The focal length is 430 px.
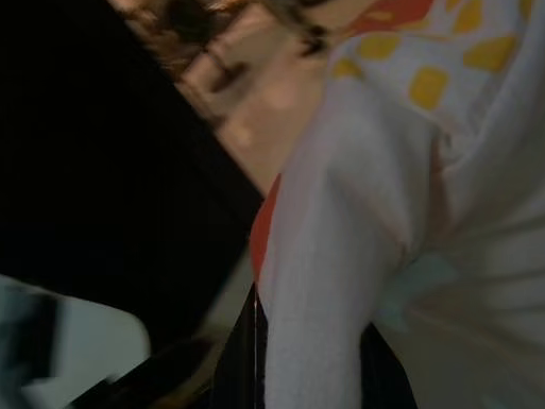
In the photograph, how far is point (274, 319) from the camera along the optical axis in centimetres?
6.8

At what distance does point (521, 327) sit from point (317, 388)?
101 millimetres

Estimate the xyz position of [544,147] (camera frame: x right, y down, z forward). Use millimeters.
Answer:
(60, -13, 98)

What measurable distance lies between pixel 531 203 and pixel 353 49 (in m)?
0.06

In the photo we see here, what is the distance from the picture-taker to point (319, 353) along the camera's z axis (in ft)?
0.21

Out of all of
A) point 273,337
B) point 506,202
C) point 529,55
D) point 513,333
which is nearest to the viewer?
point 273,337

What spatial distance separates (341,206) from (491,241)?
70mm

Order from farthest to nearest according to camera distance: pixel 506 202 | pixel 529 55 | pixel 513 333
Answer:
pixel 513 333 → pixel 506 202 → pixel 529 55

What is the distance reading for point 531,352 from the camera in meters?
0.14

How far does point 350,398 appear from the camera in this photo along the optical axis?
6.5cm

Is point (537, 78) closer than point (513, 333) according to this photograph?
Yes

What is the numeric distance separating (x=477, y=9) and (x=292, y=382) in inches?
3.33

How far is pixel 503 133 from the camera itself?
90 mm

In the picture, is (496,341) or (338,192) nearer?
(338,192)

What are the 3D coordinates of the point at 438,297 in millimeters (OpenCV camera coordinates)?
(50, 28, 132)

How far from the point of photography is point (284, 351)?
66 millimetres

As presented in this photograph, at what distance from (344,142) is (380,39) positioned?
2.9 cm

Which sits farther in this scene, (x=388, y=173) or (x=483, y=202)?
(x=483, y=202)

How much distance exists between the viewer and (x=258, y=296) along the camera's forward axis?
74 mm

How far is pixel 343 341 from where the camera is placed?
67mm

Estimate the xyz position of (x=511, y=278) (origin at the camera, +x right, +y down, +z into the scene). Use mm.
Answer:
(70, 22, 129)

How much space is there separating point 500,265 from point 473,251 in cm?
1.0

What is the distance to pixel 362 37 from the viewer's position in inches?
3.82
